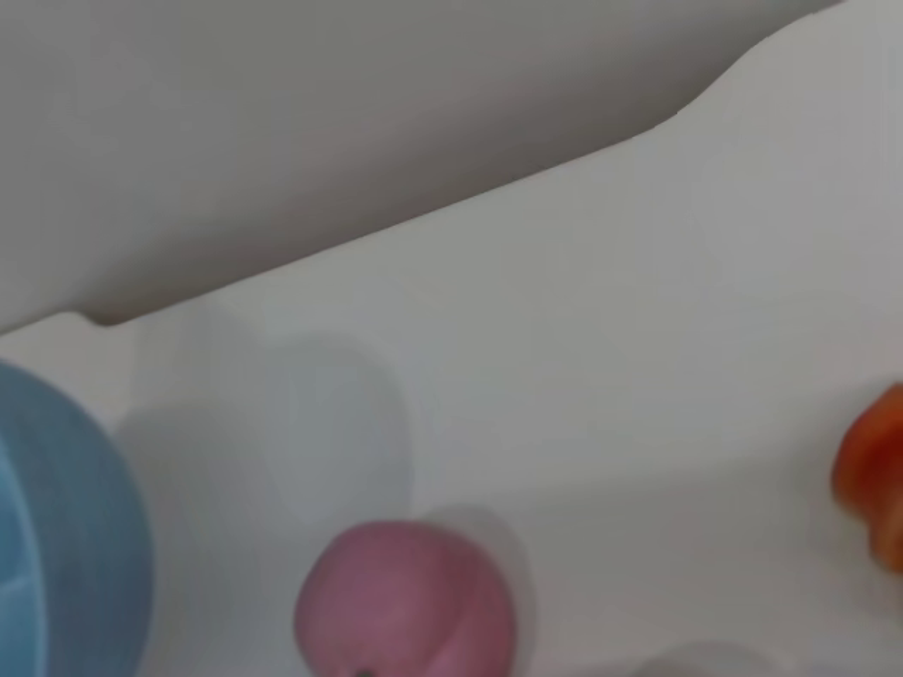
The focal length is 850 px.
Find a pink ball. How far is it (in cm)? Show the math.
Pixel: (402, 600)
Edges: (299, 599), (511, 599)
Size in the image = 511 - 299 = 212 px
Real size ≈ 6.2 cm
Distance from the camera = focal length × real size / size in the image = 850 × 6.2 / 212 = 24.9 cm
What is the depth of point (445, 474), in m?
0.297
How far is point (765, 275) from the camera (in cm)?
26.3
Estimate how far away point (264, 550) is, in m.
0.328
